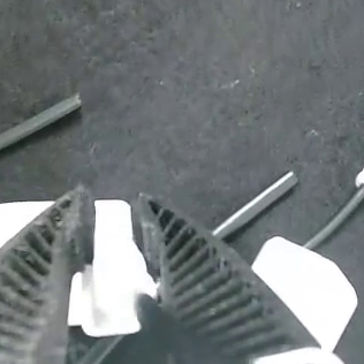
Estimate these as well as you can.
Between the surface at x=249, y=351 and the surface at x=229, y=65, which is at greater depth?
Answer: the surface at x=229, y=65
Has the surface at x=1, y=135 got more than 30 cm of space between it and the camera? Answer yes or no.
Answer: no
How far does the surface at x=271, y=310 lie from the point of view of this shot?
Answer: 9.2 cm
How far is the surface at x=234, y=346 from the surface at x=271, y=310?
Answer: 1.0 cm
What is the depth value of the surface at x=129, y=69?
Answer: 16.8 cm
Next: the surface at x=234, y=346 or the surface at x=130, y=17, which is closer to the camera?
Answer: the surface at x=234, y=346
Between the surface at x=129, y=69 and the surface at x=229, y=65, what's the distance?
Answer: 3.4 cm
